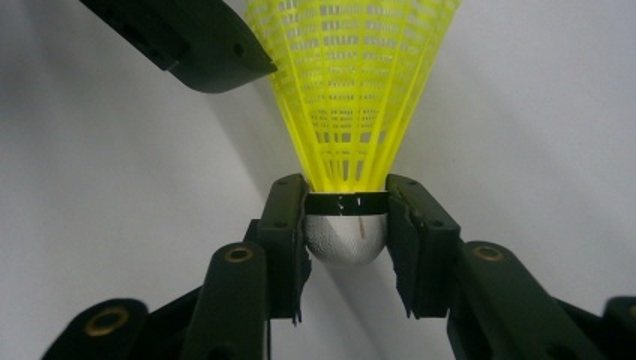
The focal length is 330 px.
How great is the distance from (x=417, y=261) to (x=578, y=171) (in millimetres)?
107

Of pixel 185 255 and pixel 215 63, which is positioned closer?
pixel 215 63

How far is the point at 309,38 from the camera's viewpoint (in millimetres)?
72

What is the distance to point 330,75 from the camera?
0.242 feet

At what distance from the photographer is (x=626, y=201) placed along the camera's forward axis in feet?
0.415

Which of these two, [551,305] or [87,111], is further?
[87,111]

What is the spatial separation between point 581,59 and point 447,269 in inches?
5.52

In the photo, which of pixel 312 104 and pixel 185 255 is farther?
pixel 185 255

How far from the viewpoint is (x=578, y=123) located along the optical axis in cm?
13.7

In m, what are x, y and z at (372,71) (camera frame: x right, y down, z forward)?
(0.012, -0.024, 0.073)

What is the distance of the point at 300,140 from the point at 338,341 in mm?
80

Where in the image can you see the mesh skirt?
[353,90]

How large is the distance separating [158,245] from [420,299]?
0.356 feet

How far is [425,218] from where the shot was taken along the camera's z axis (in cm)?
7.1

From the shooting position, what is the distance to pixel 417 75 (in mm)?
76

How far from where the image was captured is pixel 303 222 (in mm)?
80

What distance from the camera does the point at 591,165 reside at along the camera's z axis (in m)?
0.132

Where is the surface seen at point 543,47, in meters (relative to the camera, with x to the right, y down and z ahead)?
(0.104, -0.061, 0.149)
